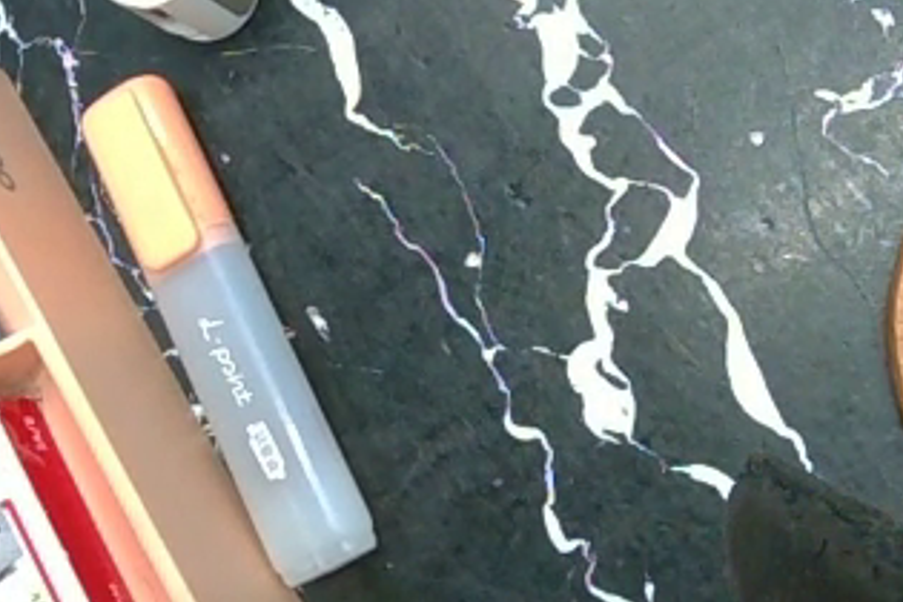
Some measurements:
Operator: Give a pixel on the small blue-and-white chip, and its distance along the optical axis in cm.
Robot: Small blue-and-white chip not found
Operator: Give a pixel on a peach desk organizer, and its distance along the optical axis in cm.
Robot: column 44, row 368, 26 cm
